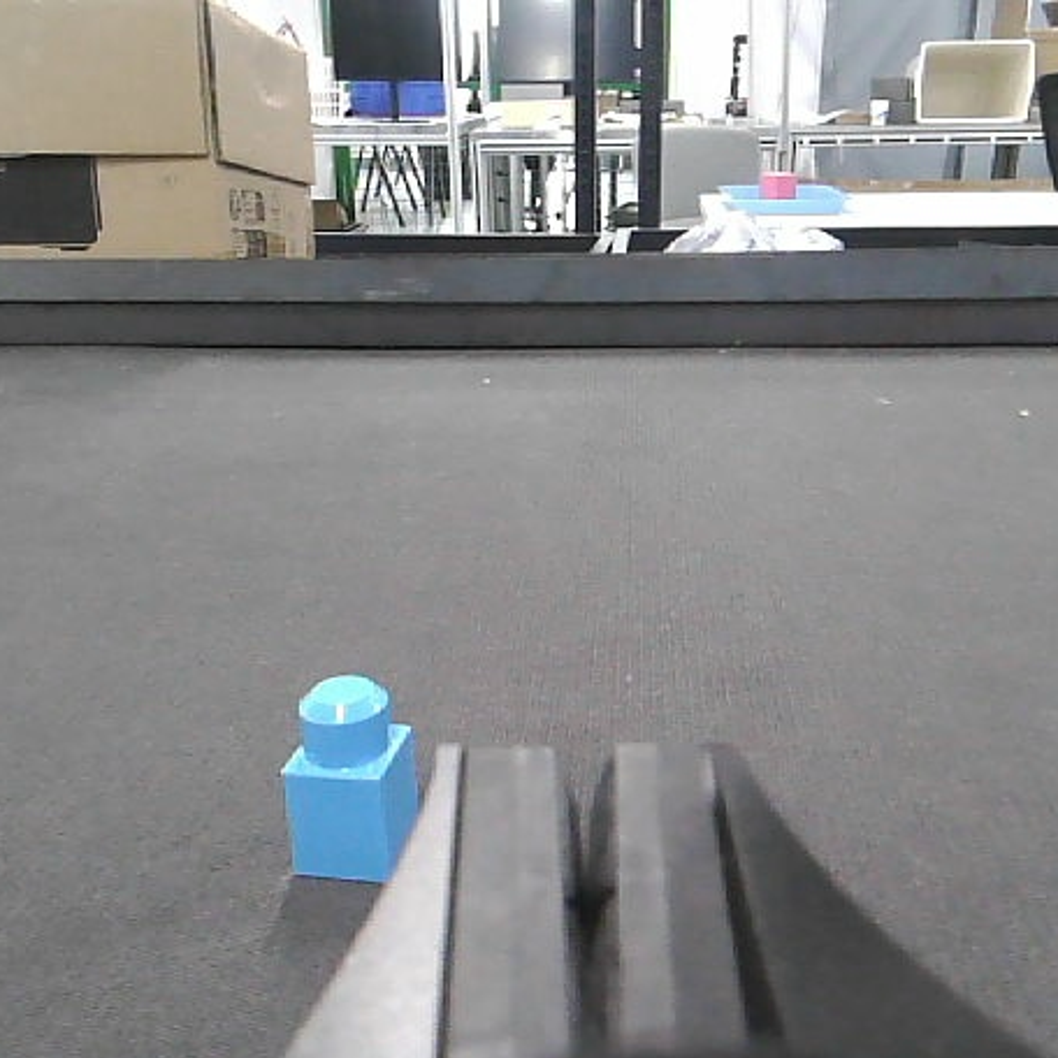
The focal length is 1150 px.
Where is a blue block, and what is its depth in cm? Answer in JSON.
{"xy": [353, 787], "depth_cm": 35.6}
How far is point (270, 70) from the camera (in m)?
1.28
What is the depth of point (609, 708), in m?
0.45
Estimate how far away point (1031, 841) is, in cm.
37.1
